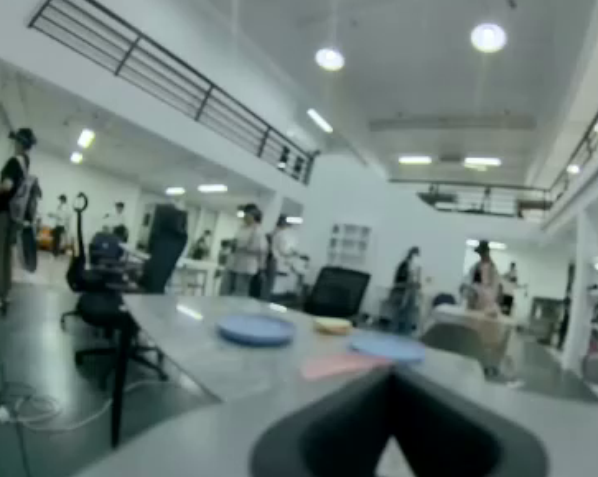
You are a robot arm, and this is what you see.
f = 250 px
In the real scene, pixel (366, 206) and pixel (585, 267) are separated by 4.02 meters, point to point.
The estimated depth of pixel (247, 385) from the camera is 0.43 meters.
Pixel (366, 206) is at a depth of 4.94 meters.
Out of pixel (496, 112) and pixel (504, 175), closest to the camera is pixel (496, 112).
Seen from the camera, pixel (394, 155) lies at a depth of 8.80 meters.
